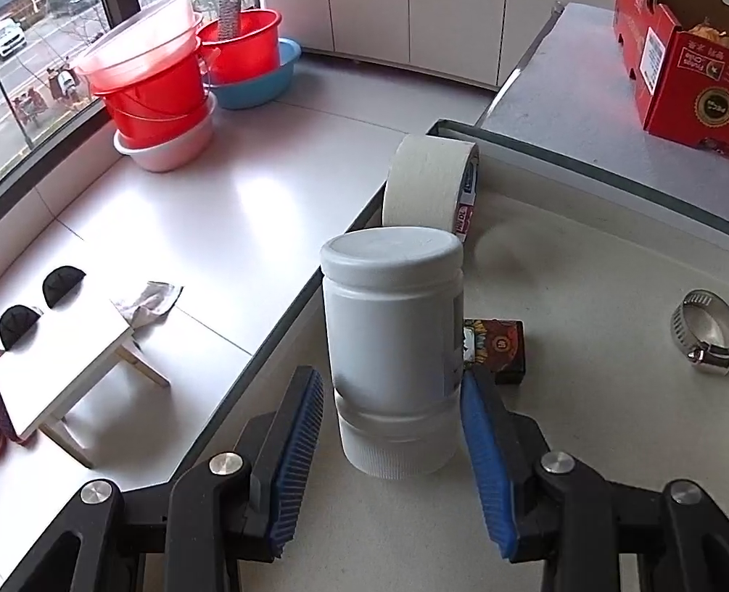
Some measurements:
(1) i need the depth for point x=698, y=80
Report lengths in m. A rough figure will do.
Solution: about 0.21 metres
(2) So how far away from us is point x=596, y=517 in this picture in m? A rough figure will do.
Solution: about 0.06 metres
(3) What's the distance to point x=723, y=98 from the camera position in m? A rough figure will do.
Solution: about 0.21 metres
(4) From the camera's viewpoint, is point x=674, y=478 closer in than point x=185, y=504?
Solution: no
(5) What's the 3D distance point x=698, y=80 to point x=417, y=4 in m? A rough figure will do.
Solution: about 1.09 metres
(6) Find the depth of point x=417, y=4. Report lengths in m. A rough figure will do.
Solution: about 1.06 metres
